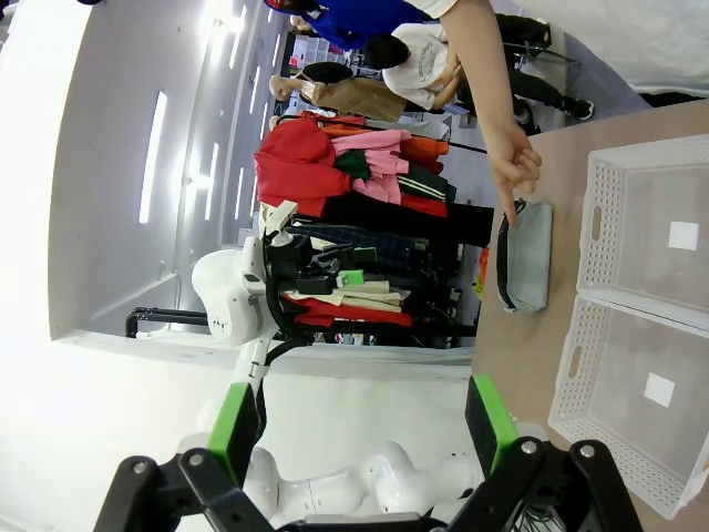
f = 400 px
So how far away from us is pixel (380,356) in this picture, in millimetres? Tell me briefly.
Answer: Measured from the camera, pixel (380,356) is 2260mm away.
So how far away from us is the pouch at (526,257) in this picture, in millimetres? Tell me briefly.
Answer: Measured from the camera, the pouch at (526,257) is 746mm away.
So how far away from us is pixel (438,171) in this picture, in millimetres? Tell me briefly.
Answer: Measured from the camera, pixel (438,171) is 2008mm away.
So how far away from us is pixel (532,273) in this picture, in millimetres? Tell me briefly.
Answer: Measured from the camera, pixel (532,273) is 750mm away.
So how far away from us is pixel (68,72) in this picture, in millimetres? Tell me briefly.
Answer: Measured from the camera, pixel (68,72) is 1433mm away.
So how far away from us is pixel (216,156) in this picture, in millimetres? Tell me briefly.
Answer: Measured from the camera, pixel (216,156) is 4733mm away.
